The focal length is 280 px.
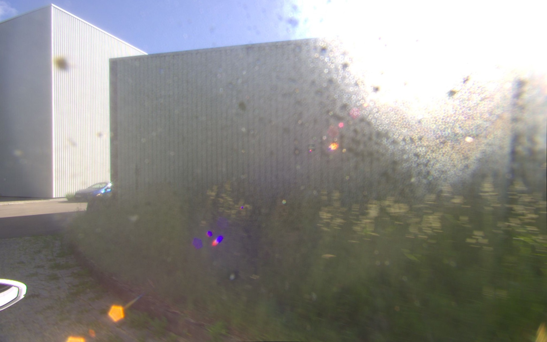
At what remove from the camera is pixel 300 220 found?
489 centimetres

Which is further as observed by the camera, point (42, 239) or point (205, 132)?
point (205, 132)

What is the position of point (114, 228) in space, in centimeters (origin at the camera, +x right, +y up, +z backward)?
(-338, -107, -596)

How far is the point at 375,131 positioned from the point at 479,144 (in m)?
2.25

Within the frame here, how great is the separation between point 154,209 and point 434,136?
20.7 ft

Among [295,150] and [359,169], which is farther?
[295,150]

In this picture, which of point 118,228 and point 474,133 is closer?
point 118,228

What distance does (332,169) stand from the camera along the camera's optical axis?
7.46 metres

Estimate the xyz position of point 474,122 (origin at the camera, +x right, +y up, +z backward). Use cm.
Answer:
(454, 117, -634)

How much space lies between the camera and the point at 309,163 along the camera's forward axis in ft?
25.3

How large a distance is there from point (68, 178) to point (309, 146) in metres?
23.0

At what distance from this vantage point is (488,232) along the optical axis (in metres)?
3.94

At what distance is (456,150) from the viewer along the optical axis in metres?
6.47

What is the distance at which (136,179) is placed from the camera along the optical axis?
32.6ft

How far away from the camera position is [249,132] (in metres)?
8.36

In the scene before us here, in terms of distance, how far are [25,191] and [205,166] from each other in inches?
901

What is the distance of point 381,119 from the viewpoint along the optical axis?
7.02m

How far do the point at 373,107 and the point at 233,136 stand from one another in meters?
4.05

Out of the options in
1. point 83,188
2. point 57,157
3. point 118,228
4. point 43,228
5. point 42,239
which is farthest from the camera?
point 57,157

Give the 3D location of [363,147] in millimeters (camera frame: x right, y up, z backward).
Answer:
(2295, 711, -7159)

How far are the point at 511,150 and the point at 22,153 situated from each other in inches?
1217

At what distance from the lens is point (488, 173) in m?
6.25

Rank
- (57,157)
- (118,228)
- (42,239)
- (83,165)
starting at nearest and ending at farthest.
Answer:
(118,228), (42,239), (57,157), (83,165)
